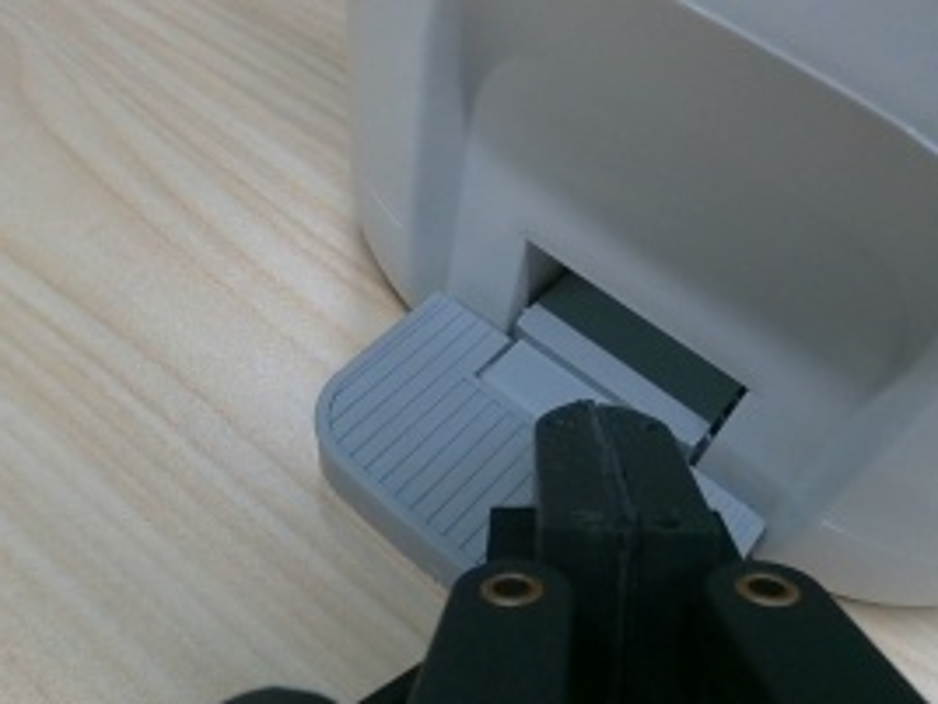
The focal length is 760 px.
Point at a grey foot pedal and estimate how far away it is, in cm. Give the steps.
Location: (432, 404)
Edges: (342, 491), (608, 351)
Size in the image = √((608 − 342)² + (491 − 351)²) = 301 px
True size ≈ 5.0 cm
Distance from the camera = focal length × true size ÷ size in the image = 760 × 5.0 ÷ 301 = 12.6 cm
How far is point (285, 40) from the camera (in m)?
0.199
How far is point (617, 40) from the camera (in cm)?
8.2
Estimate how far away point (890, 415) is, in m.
0.091
